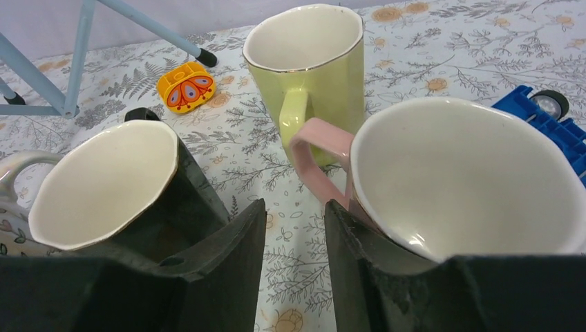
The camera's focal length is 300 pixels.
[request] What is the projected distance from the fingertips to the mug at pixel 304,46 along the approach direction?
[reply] The mug at pixel 304,46: 0.142 m.
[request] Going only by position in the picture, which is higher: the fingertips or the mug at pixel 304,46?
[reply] In the picture, the mug at pixel 304,46 appears higher than the fingertips.
